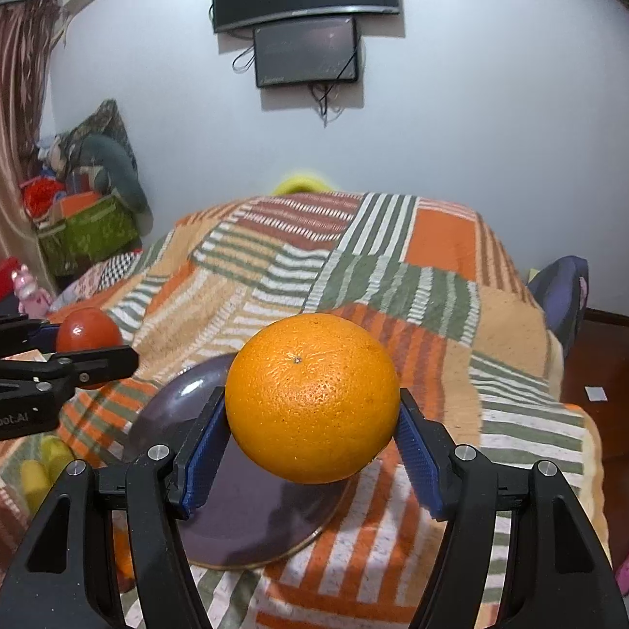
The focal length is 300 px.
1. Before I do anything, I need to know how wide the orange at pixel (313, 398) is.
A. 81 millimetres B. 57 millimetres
B.
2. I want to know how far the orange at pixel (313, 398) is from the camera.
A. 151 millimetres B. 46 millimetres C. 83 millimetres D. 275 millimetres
C.
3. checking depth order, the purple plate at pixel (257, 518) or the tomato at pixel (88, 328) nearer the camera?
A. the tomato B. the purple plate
A.
